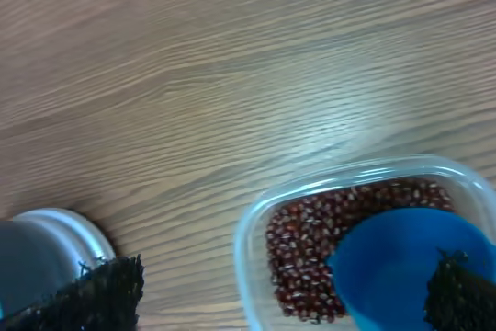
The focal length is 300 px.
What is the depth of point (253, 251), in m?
0.197
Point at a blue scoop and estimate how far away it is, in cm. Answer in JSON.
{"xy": [387, 256], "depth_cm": 17.4}
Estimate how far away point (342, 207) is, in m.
0.212
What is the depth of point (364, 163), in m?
0.241
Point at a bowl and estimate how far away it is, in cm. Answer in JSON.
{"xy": [479, 206], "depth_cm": 16.8}
